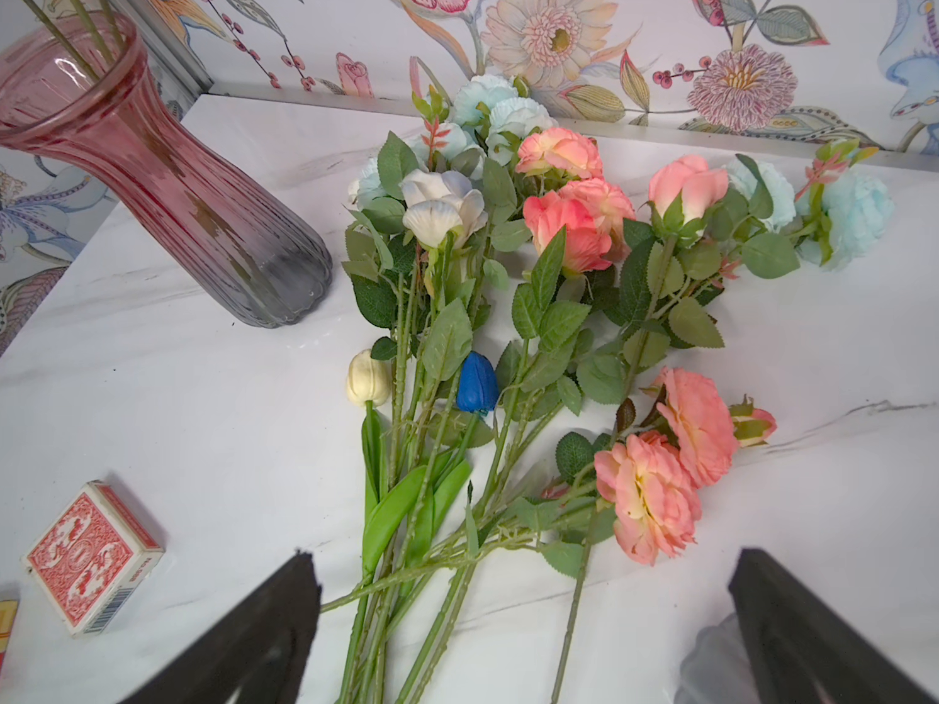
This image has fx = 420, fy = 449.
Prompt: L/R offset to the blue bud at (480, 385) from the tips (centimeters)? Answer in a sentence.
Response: Measured left/right from the fingertips, the blue bud at (480, 385) sits 3.5 centimeters to the left.

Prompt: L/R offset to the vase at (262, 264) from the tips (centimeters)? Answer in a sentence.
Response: Measured left/right from the fingertips, the vase at (262, 264) sits 22.1 centimeters to the left.

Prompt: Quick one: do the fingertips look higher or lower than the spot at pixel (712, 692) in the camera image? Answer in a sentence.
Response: The fingertips are higher in the camera image.

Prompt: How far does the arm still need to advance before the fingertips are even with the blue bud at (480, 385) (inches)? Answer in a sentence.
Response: Only counting the approach direction, the blue bud at (480, 385) is forward of the fingertip plane by 8.4 inches.

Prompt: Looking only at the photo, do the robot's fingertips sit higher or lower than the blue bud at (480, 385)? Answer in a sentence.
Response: The robot's fingertips are lower in the photo.

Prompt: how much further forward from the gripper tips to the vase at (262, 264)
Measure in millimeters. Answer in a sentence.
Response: The forward offset of the vase at (262, 264) from the gripper's fingertips along the tool axis is 279 millimeters.

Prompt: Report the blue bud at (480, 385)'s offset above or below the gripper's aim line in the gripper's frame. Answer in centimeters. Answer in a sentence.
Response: The up/down move of the end effector in its own frame that lines it up with the blue bud at (480, 385) is 8.1 centimeters down.

